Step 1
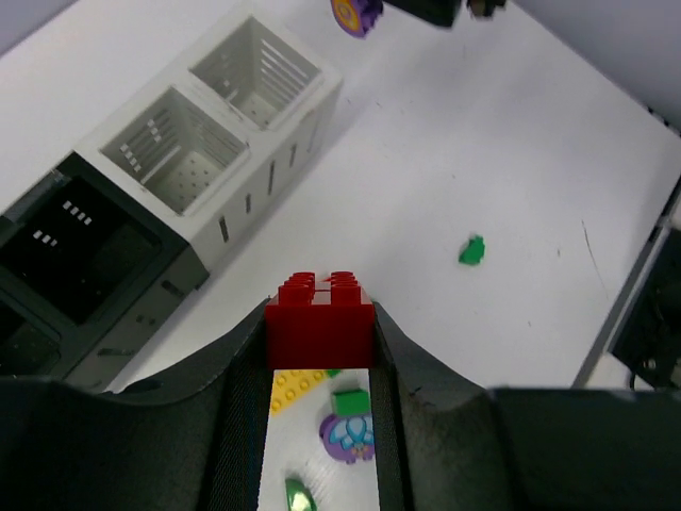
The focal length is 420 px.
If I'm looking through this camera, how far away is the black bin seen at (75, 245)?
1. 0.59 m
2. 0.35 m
2
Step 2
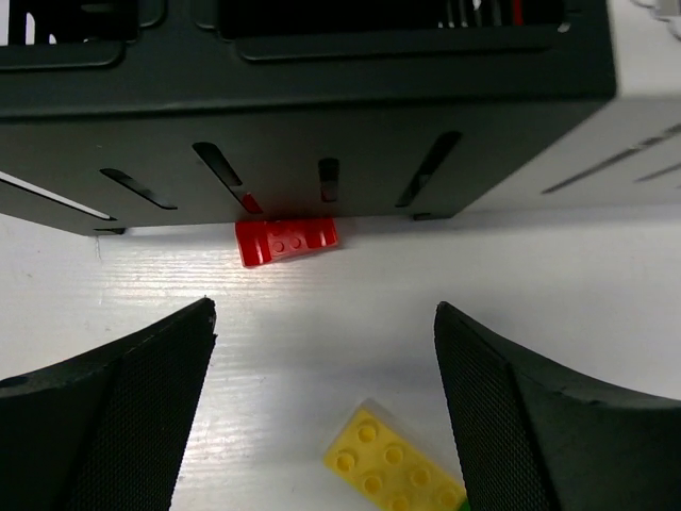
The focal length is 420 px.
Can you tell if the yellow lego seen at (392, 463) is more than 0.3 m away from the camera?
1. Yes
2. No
2
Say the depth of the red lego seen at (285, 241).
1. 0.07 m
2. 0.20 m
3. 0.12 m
2
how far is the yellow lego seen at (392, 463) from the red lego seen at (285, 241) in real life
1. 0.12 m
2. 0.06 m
1
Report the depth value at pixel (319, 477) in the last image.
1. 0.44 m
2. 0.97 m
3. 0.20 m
3
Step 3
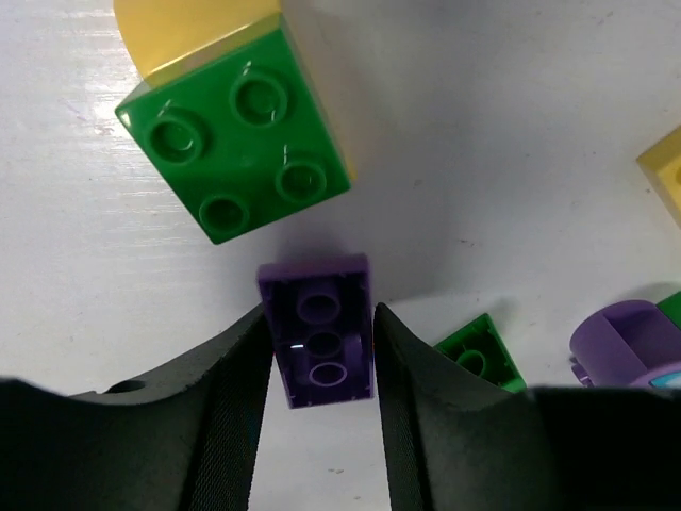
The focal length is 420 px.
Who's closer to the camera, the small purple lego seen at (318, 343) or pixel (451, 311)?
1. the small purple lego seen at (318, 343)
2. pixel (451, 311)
1
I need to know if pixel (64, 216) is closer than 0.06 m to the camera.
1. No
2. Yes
1
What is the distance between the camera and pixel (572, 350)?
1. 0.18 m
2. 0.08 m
1
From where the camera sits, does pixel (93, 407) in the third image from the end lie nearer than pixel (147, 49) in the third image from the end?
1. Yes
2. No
1
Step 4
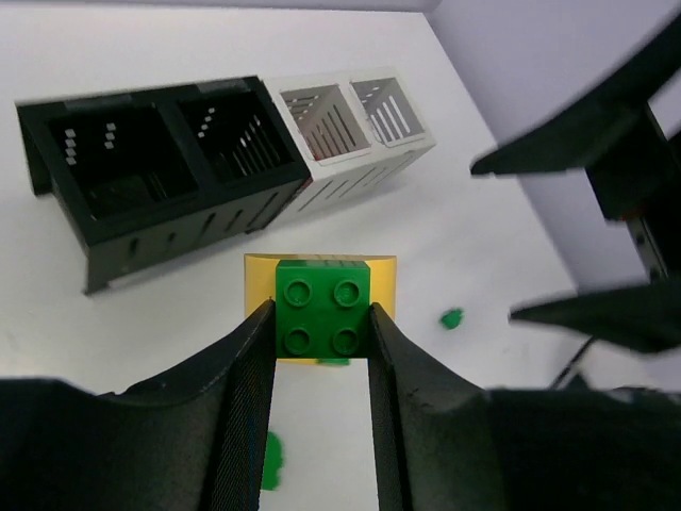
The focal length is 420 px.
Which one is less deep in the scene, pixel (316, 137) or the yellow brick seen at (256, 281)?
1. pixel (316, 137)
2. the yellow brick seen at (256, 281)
2
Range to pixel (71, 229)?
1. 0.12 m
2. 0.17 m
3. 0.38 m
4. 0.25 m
3
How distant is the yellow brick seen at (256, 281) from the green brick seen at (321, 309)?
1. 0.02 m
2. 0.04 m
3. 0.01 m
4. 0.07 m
2
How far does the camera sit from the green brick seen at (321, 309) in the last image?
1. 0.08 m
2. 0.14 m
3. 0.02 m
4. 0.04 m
2
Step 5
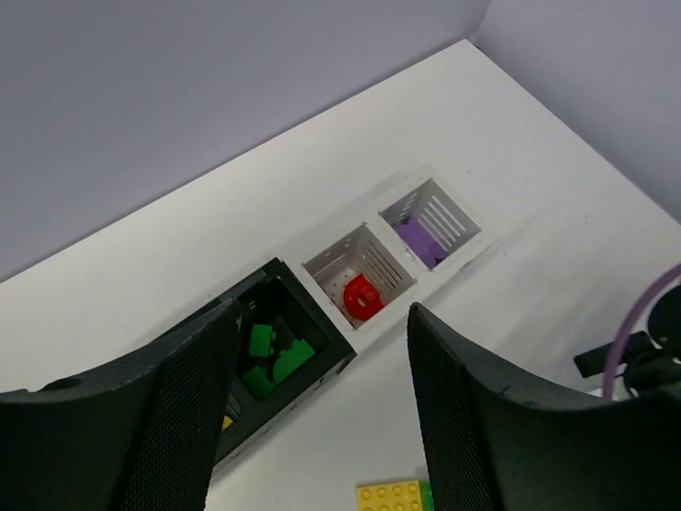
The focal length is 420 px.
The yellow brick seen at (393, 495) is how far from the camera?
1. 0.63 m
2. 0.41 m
2
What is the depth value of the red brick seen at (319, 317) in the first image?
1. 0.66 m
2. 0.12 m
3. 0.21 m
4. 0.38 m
2
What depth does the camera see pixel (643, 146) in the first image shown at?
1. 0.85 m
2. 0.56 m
2
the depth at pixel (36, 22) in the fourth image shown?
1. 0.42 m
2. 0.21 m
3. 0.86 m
1
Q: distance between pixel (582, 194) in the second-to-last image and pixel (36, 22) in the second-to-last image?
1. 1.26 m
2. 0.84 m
2
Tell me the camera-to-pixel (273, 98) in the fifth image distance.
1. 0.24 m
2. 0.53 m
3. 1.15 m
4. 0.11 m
2
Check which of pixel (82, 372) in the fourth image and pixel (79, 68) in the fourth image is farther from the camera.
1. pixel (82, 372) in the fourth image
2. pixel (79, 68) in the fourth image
2
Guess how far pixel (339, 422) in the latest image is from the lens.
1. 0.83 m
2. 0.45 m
2
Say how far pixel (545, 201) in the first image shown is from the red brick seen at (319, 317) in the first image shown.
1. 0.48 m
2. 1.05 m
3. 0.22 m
1
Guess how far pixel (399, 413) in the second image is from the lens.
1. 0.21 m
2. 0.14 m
1
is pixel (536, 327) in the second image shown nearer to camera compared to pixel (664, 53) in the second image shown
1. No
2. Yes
1
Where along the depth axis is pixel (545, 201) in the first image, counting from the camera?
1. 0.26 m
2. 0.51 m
2
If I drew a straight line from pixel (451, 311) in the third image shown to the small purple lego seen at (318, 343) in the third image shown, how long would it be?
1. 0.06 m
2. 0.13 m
1
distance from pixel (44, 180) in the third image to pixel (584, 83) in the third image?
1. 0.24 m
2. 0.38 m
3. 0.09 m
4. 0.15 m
4
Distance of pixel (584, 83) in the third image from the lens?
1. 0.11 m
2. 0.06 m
1
